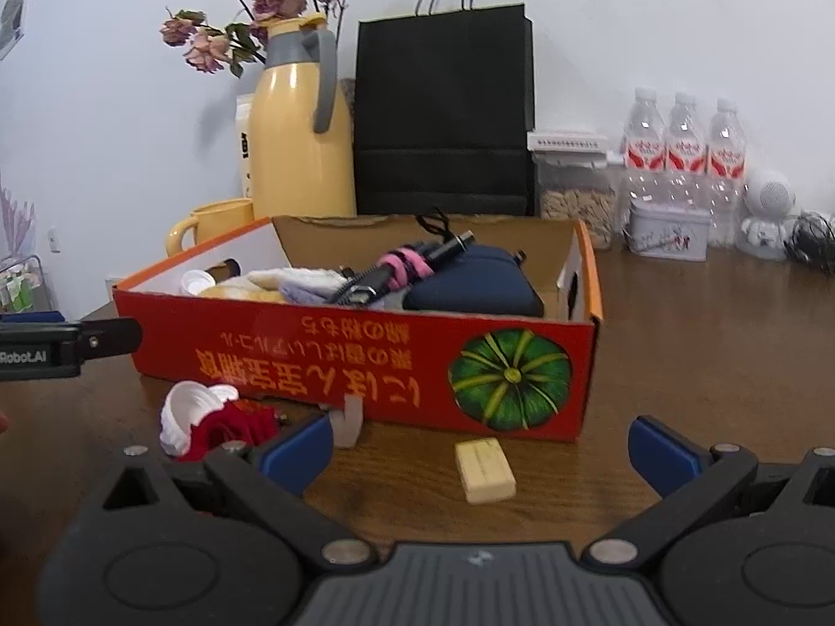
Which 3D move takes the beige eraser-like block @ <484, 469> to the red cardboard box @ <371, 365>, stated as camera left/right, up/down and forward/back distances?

left 0.058 m, then up 0.043 m, then forward 0.032 m

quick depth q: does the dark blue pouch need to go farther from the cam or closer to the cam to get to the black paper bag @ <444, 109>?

farther

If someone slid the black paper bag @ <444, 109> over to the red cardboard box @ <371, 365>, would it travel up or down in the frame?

down

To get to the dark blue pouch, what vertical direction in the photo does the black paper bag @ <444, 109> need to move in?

down

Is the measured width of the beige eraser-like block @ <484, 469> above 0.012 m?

yes

